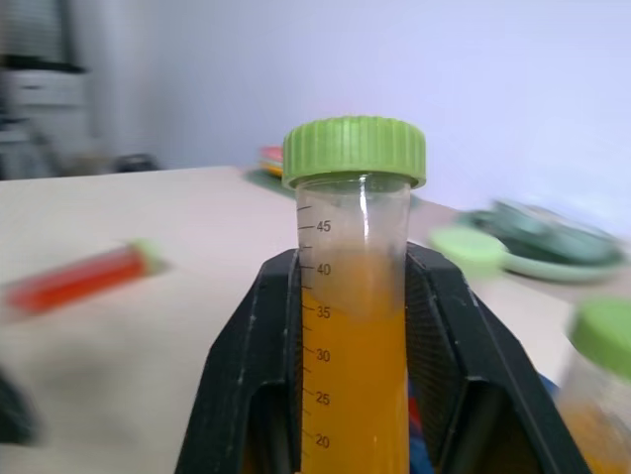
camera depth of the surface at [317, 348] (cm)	8.8
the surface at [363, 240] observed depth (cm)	8.4
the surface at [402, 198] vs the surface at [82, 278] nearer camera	surface at [402, 198]
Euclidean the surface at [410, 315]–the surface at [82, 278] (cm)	30.1
